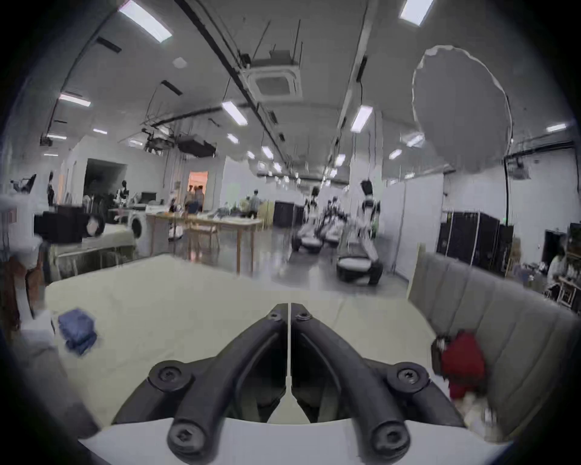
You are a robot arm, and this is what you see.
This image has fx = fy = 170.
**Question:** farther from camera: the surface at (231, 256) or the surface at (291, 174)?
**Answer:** surface at (291, 174)

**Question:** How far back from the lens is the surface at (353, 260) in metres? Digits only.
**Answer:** 2.44

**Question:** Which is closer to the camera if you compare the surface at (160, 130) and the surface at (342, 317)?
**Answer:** surface at (342, 317)

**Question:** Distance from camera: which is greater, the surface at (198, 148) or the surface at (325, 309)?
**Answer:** surface at (198, 148)

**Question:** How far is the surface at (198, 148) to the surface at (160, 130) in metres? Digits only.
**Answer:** 1.96

